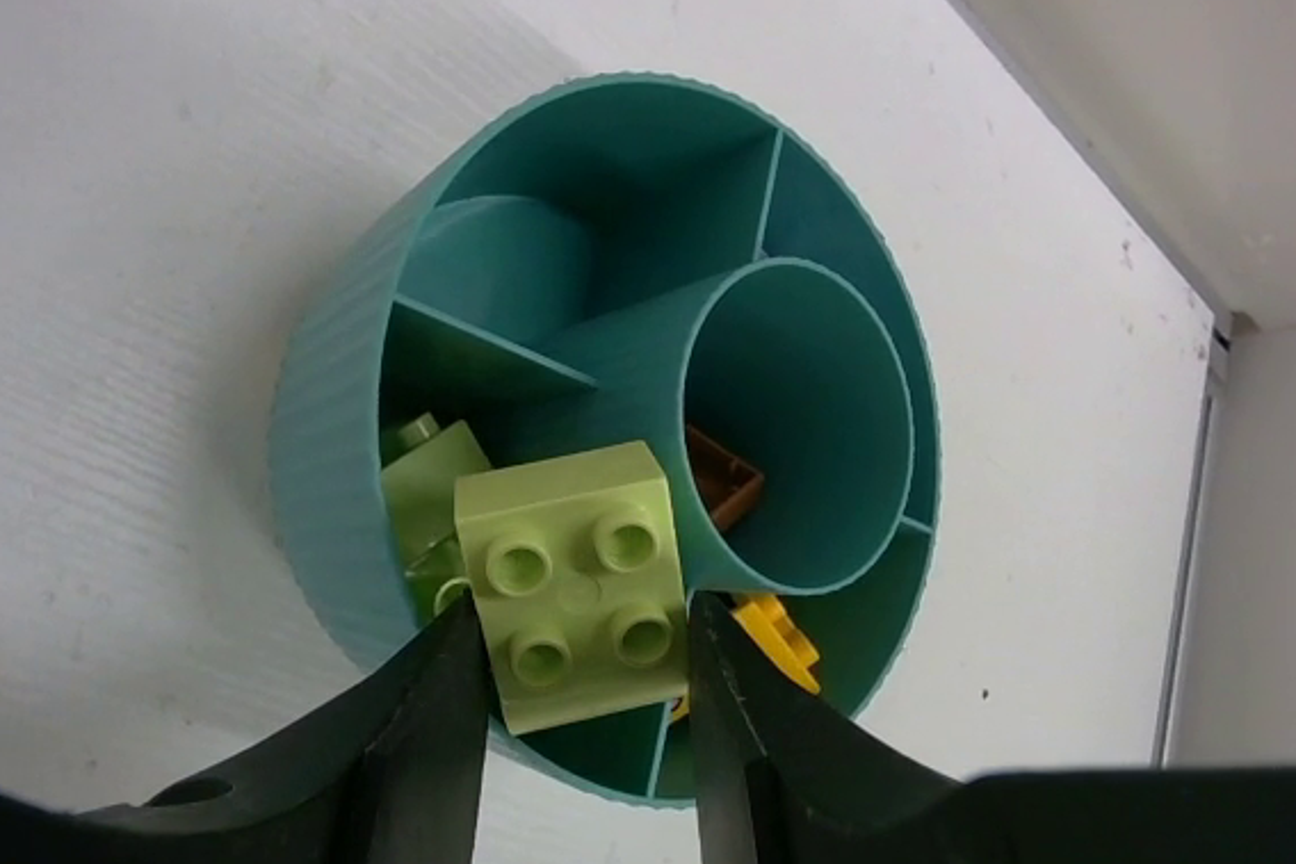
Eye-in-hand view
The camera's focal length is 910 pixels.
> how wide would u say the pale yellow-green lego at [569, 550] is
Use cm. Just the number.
3.1
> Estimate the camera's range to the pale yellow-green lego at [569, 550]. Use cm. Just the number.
13.3
